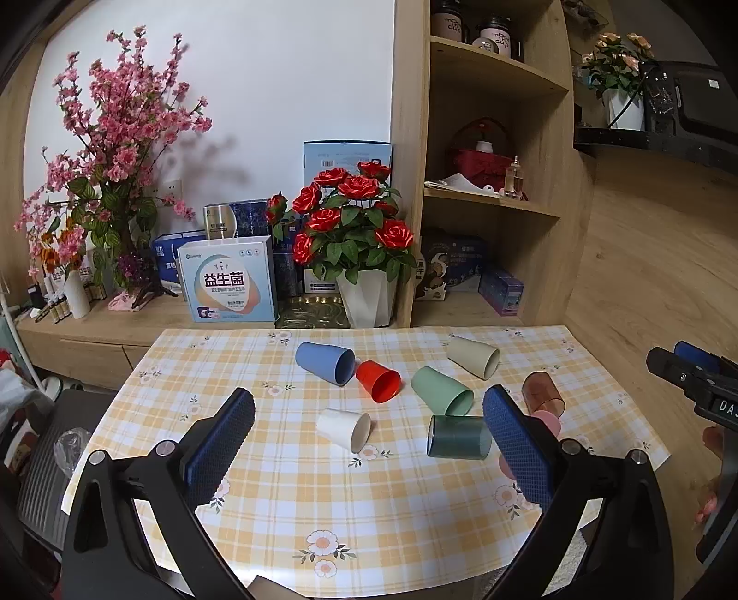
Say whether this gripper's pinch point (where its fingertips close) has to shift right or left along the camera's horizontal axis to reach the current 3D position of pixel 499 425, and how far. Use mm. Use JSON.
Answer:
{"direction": "right", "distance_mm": 51}

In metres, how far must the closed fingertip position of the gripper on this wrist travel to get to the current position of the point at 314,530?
0.30

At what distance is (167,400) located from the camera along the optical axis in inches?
17.34

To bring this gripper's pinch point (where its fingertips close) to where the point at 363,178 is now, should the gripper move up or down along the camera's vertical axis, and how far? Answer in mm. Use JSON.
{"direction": "up", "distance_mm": 285}

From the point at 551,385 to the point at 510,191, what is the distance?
53.1 centimetres

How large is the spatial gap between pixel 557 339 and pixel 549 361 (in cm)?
13.7

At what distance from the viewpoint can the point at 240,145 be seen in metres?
0.79

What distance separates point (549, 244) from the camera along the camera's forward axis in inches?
26.70

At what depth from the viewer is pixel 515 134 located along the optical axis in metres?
0.74

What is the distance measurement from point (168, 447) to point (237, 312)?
0.77 meters

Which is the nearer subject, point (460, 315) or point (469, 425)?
point (469, 425)

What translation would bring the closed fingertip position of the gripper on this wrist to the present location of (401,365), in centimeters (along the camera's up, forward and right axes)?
(-9.2, 46.9, 7.3)

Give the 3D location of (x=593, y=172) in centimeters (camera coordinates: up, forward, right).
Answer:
(38.4, 55.0, 64.8)

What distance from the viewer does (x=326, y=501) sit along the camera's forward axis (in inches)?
12.53

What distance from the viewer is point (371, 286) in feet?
2.22

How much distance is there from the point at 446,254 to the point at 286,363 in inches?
22.99

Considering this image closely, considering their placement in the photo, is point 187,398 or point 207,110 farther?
point 207,110

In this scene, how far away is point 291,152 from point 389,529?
1006mm

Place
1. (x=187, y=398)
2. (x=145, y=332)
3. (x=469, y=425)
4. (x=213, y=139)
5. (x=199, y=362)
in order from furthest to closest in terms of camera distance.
(x=213, y=139) > (x=145, y=332) > (x=199, y=362) > (x=187, y=398) > (x=469, y=425)

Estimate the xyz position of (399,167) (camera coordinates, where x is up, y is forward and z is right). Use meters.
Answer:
(0.384, 0.716, 0.088)

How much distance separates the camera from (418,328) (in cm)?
71.9

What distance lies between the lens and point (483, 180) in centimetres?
73.9

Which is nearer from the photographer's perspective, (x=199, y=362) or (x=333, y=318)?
(x=199, y=362)

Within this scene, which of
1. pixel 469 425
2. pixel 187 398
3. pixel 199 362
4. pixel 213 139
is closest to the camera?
pixel 469 425

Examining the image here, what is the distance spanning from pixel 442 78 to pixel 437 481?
1000 mm

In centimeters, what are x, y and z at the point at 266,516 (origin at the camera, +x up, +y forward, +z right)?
(-28.0, 28.5, -13.5)

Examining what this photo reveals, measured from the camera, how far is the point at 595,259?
613mm
